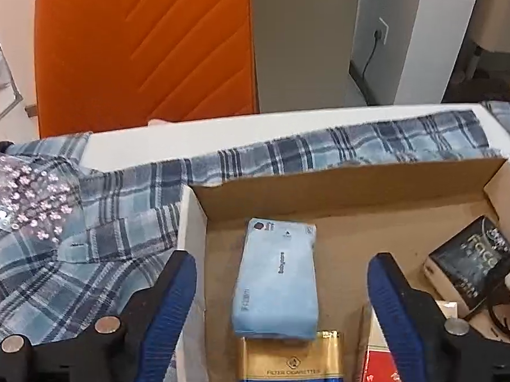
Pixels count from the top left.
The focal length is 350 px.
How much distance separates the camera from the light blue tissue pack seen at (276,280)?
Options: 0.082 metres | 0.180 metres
0.180 metres
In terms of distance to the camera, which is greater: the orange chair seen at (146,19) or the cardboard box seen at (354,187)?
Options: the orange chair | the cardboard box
the orange chair
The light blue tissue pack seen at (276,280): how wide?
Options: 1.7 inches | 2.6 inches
1.7 inches
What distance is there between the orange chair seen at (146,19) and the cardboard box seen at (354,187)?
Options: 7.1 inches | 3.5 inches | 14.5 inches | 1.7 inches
14.5 inches
